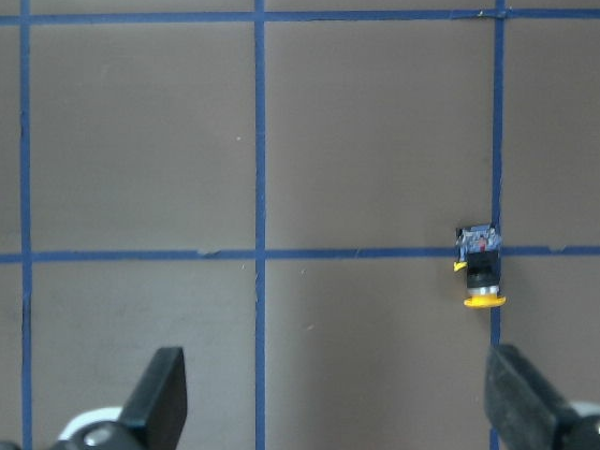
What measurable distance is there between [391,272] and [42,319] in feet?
1.169

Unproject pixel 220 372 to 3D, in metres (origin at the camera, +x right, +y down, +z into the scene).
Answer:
(-0.080, 0.149, 0.505)

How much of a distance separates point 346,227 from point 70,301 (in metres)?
0.289

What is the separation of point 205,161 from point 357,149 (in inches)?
6.05

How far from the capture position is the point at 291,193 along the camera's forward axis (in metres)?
0.506

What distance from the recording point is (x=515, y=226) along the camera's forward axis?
1.661 ft

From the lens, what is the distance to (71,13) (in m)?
0.505

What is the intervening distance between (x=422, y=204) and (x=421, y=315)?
0.366ft

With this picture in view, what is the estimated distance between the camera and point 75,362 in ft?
1.658

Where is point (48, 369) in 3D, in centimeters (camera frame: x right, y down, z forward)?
(-25.5, 14.7, 50.5)

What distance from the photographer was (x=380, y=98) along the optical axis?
1.659 ft

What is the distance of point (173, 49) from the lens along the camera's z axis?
506mm

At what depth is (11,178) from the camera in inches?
19.92

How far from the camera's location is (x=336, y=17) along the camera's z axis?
50.5cm

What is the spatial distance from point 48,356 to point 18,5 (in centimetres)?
35.4

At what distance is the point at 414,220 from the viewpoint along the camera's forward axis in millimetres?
506

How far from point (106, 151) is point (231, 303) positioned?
0.197 meters

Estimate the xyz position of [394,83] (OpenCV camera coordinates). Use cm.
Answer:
(9.5, -14.2, 50.6)
